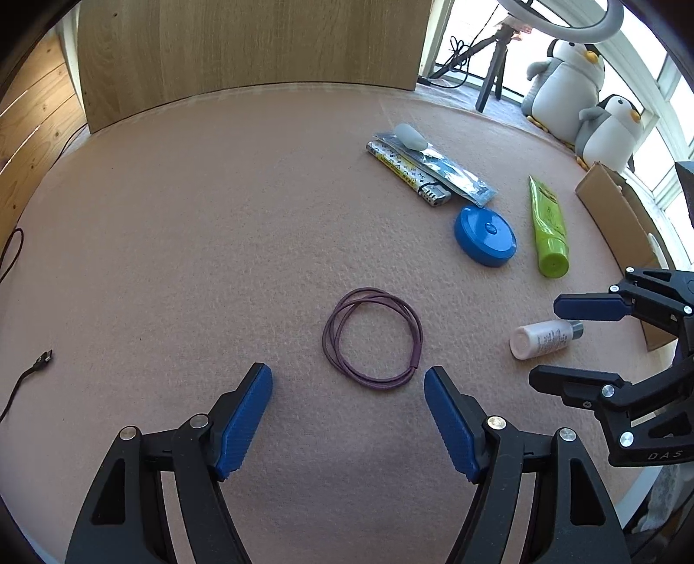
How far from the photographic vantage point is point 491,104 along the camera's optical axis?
1.204 ft

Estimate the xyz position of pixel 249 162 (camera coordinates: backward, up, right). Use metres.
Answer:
(-0.189, 0.110, -0.082)

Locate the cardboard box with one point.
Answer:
[615, 208]

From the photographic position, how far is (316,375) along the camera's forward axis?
0.125 m

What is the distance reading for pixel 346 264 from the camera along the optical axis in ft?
0.507

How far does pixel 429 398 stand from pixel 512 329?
0.275 ft

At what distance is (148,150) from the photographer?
0.637ft

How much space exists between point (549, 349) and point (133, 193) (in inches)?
13.46

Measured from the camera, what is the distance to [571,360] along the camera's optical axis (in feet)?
0.473

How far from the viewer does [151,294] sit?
0.428 ft

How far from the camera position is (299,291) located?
143mm

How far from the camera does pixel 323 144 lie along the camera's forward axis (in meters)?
0.208

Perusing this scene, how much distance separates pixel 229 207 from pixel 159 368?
11.4 cm

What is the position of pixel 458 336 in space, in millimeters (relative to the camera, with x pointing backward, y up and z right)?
(-143, -23, 63)

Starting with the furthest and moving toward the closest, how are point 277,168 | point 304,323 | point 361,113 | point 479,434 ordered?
1. point 361,113
2. point 277,168
3. point 304,323
4. point 479,434

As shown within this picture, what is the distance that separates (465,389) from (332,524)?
99mm

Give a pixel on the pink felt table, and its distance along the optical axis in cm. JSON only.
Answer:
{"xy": [173, 216], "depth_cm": 15.8}

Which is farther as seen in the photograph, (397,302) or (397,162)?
(397,162)

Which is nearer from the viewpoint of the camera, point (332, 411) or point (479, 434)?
point (479, 434)
